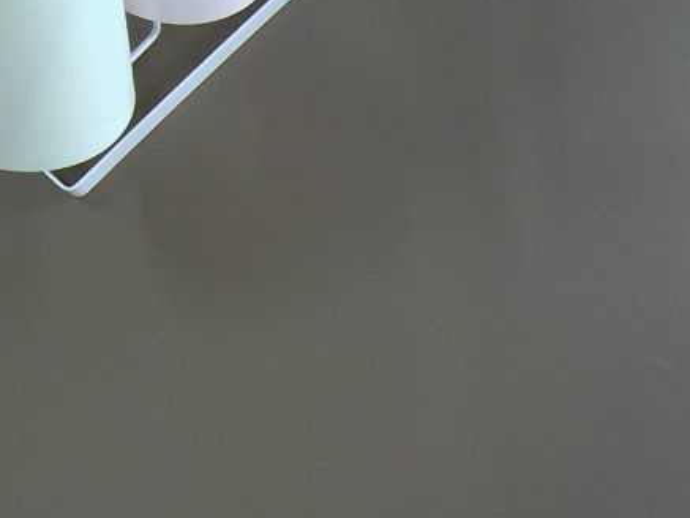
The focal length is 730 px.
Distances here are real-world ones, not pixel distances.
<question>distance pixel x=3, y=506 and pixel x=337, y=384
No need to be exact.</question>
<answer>16 centimetres</answer>
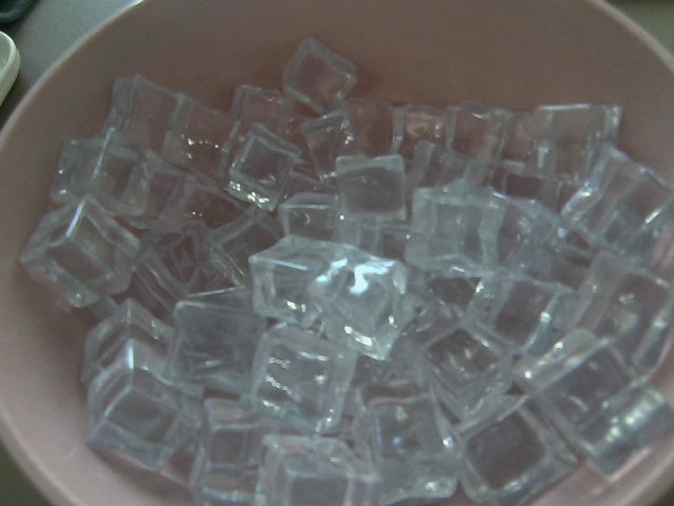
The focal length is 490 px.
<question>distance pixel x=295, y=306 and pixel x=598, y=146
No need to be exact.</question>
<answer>11 centimetres</answer>
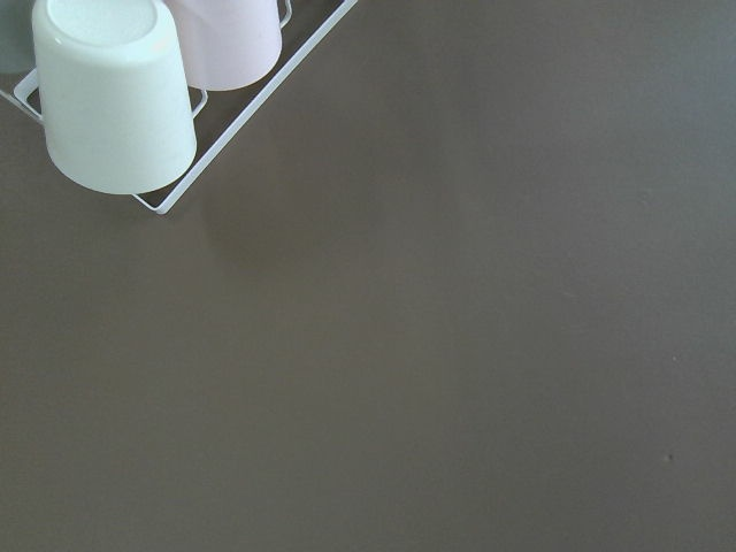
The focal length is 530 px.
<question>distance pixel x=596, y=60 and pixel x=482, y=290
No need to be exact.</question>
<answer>20 centimetres</answer>
